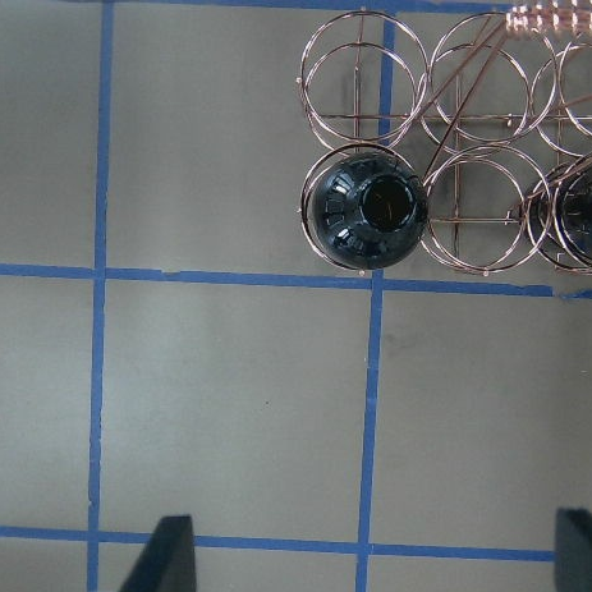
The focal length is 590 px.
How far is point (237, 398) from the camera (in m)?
0.524
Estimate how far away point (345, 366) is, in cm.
52.1
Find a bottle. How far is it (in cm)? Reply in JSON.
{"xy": [367, 205], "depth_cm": 26.2}
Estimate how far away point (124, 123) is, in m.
0.509
